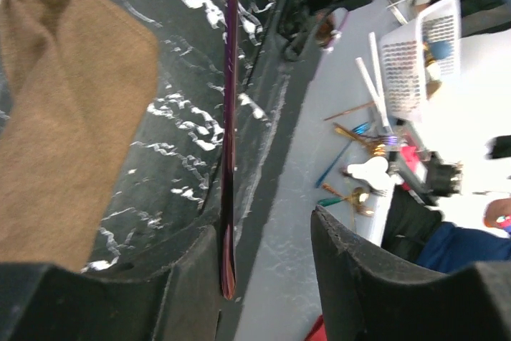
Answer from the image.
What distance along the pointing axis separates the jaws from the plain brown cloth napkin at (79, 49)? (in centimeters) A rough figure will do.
15 cm

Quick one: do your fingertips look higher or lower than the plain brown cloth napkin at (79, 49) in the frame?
Lower

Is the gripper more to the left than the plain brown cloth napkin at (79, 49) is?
No

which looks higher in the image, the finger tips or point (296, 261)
The finger tips

